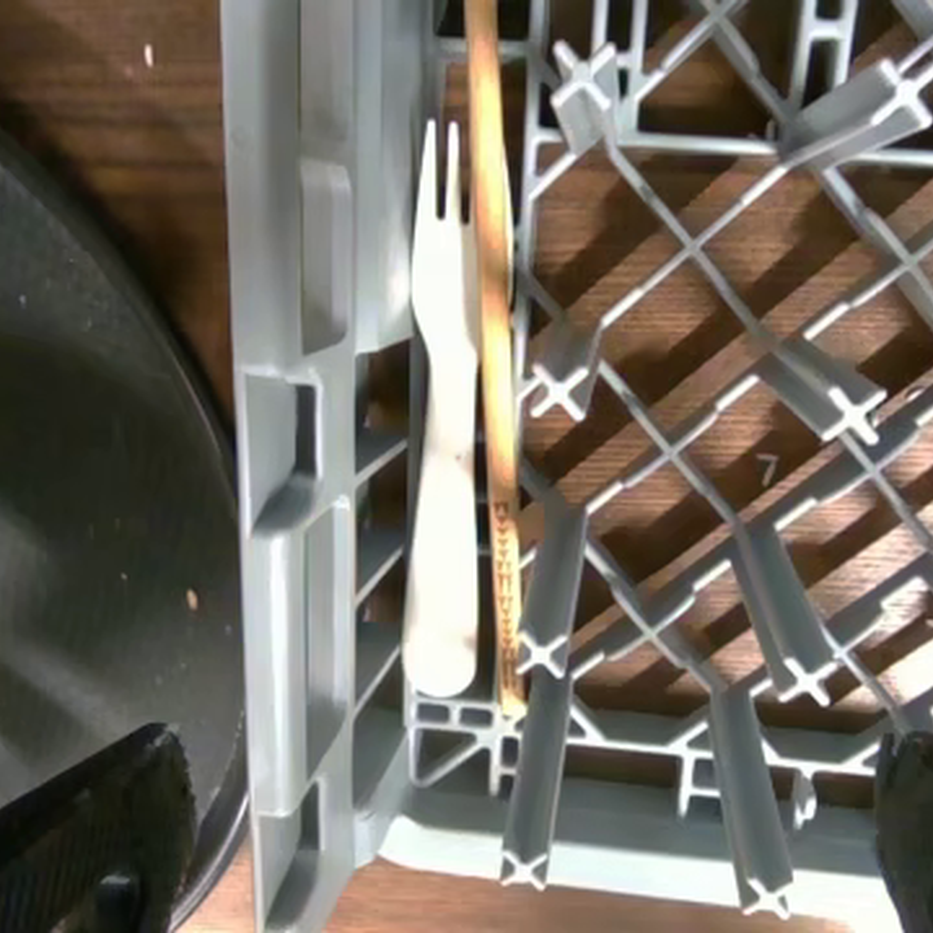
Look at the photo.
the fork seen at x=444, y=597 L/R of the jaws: left
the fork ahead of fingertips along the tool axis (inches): 5.4
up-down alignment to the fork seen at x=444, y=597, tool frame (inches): 2.7 down
